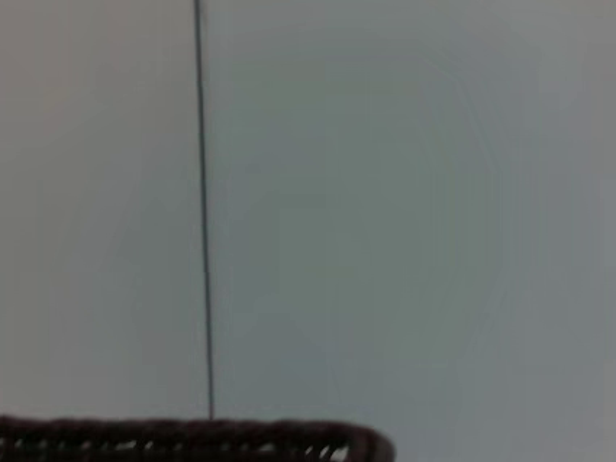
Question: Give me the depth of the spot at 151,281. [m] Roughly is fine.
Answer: 0.56 m

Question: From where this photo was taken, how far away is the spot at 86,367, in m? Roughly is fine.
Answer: 0.58 m

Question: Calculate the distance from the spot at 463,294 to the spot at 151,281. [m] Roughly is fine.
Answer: 0.20 m

